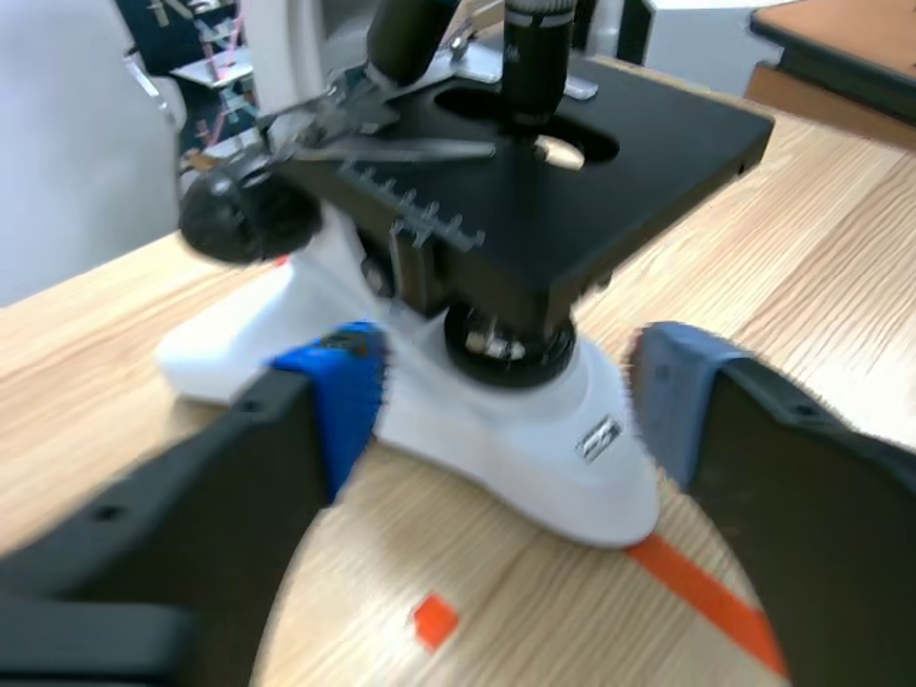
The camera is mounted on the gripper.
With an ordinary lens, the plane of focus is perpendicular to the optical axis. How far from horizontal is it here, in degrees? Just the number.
44
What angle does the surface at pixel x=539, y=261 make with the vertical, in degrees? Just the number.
88
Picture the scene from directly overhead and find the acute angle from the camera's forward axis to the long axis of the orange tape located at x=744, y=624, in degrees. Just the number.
43
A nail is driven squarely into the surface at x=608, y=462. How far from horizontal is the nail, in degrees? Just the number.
61
